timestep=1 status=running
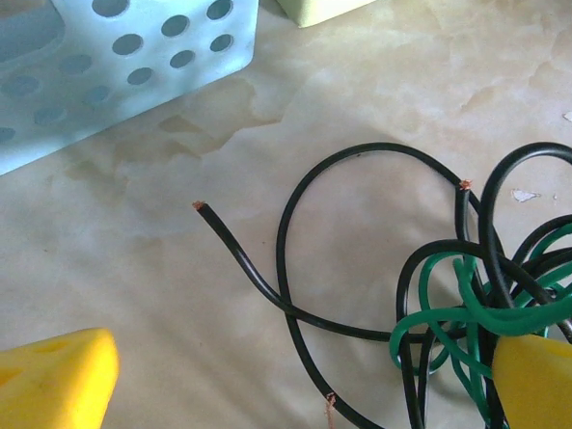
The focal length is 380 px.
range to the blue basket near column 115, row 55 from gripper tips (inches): 3.8
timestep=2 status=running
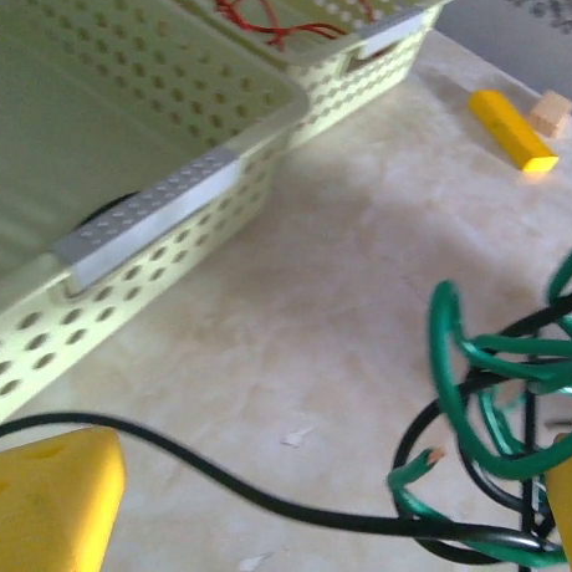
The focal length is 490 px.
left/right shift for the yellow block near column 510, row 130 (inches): right 5.7
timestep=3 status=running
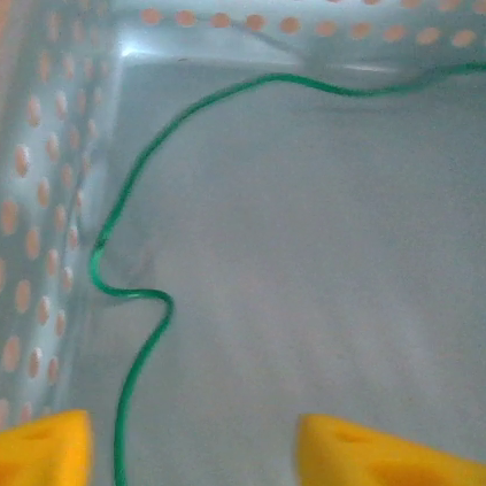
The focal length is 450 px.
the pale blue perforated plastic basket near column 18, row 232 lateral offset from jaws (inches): left 1.7
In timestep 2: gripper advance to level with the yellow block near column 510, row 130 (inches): 13.8
